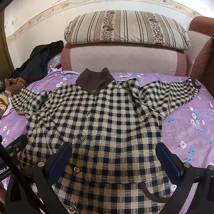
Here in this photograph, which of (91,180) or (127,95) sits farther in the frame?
(127,95)

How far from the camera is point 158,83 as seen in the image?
1.131 ft

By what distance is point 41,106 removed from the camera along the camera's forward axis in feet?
1.126

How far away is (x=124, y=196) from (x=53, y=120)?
0.901 feet

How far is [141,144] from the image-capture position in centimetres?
20.4

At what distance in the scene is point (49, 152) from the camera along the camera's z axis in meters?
0.205

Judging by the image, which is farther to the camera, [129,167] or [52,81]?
[52,81]

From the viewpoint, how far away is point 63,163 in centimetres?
8.2

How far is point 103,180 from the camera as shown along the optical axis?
16.1 cm

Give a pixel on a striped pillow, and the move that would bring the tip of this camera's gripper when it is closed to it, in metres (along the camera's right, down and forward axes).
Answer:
(127, 27), offset (0.087, -0.465, 0.279)

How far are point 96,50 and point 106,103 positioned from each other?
34.4cm

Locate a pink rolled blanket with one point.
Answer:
[123,59]

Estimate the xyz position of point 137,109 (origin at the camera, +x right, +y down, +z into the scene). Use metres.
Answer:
(0.090, 0.006, 0.295)

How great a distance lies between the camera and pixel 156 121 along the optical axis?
0.243m

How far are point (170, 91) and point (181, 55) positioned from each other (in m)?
0.352

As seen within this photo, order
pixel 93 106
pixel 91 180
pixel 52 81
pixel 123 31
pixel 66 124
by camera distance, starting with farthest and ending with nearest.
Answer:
pixel 52 81 > pixel 123 31 > pixel 93 106 > pixel 66 124 > pixel 91 180

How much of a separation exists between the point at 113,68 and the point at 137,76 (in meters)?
0.140

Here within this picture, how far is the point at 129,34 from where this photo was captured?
409 millimetres

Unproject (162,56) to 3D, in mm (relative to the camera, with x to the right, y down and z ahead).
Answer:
(302, -292, 450)
